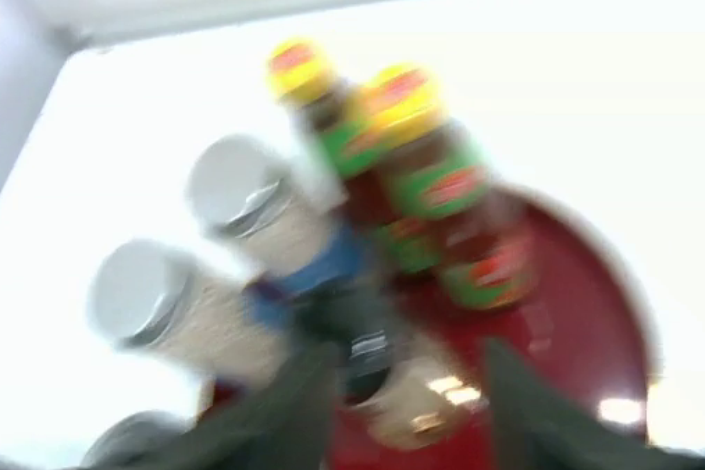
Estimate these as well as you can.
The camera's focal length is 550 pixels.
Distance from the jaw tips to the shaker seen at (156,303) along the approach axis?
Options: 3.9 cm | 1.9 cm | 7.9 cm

7.9 cm

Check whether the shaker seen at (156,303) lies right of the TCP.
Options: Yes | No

No

